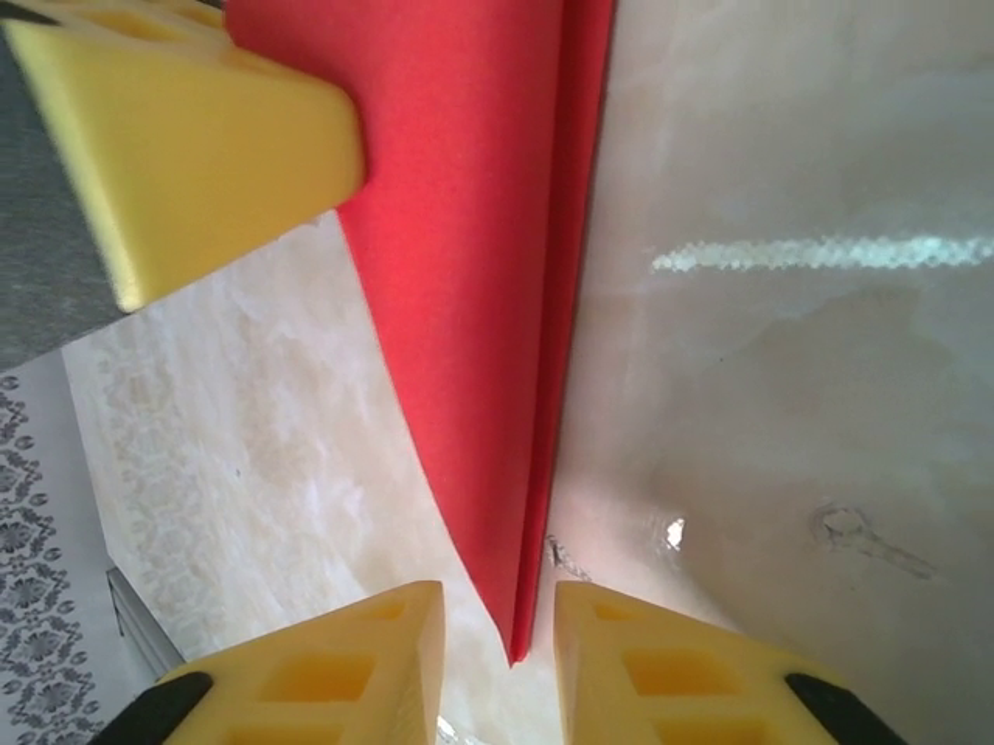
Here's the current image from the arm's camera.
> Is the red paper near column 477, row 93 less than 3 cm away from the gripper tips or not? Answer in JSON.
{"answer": false}
